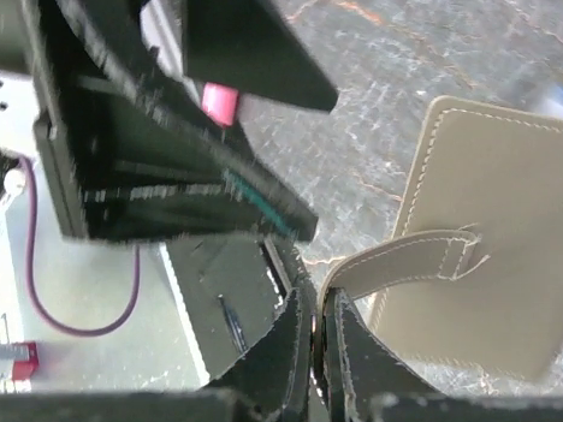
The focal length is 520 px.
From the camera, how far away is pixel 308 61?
24.7 centimetres

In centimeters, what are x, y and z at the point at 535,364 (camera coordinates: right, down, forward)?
(9.0, 5.5, 17.4)

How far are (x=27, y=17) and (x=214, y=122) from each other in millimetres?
57

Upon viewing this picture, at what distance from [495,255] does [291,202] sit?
7.1 centimetres

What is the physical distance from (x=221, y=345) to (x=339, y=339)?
0.40 m

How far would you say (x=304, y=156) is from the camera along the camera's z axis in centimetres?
46.2

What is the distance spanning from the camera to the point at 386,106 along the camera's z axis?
0.41 meters

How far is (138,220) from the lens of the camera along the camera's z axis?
18.6cm

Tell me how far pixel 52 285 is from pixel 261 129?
425 mm

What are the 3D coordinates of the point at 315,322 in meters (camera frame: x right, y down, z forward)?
(0.008, 0.025, 0.115)

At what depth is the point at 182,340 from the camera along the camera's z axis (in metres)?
0.53

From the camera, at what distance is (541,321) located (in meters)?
0.17

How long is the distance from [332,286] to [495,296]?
2.52 inches

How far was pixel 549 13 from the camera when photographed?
1.093 ft

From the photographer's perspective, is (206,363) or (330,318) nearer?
(330,318)

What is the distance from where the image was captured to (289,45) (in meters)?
0.24

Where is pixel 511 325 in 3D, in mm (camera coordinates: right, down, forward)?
(79, 39, 171)

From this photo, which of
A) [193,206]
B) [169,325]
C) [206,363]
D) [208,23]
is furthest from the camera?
[169,325]

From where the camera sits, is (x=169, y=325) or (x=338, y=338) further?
(x=169, y=325)

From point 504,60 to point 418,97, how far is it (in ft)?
0.22

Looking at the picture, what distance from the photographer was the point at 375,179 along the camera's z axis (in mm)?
405

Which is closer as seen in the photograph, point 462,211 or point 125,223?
point 462,211

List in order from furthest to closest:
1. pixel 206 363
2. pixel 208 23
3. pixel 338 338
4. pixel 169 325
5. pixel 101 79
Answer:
pixel 169 325 → pixel 206 363 → pixel 208 23 → pixel 101 79 → pixel 338 338
